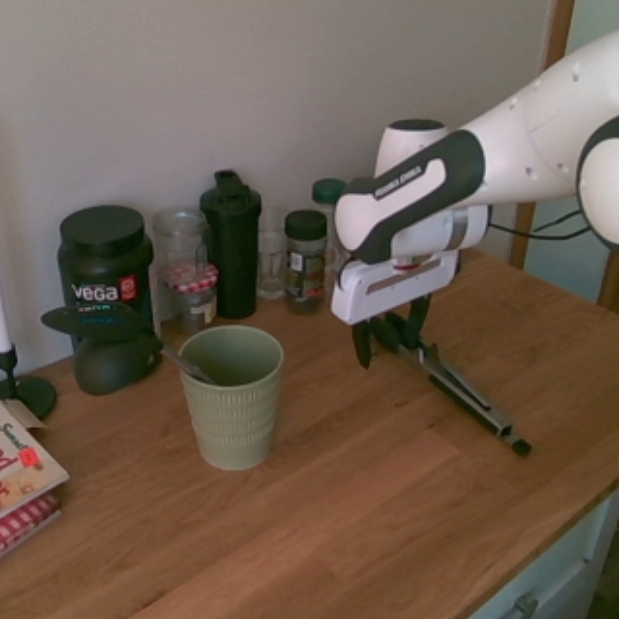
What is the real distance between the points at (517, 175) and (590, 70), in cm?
11.7
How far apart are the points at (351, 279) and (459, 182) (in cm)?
30.0
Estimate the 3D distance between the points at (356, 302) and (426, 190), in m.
0.282
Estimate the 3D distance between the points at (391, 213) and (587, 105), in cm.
24.6
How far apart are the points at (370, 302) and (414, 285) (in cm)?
7.8
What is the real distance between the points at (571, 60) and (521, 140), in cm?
7.6
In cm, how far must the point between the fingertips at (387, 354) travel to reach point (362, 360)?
5.1
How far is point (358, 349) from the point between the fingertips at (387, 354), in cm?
6.0
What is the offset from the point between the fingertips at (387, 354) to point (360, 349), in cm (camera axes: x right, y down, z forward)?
-4.5, -1.2, -4.0
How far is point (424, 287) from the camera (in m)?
1.046
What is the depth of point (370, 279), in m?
0.976
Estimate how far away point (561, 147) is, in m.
0.600
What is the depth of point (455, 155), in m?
0.684
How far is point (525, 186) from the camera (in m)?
0.661
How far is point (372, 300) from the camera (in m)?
0.997
